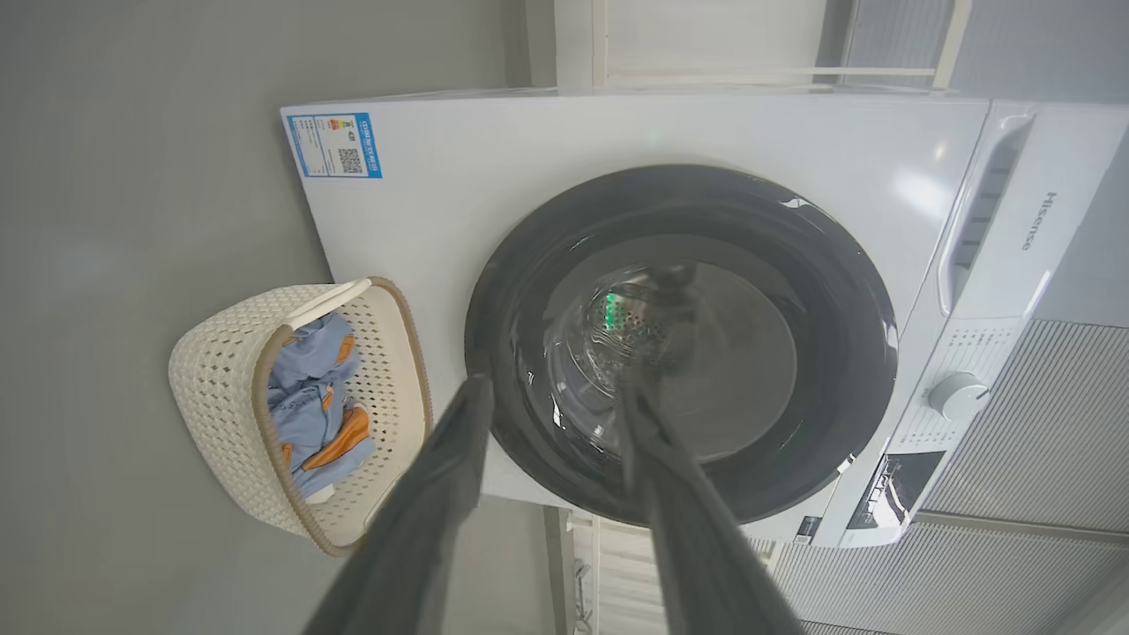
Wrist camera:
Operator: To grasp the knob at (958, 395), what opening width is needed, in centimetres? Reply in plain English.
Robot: The real-world width of the knob at (958, 395) is close to 5 centimetres.
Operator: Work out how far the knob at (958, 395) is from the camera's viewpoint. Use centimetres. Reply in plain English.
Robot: From the lens, the knob at (958, 395) is about 44 centimetres away.
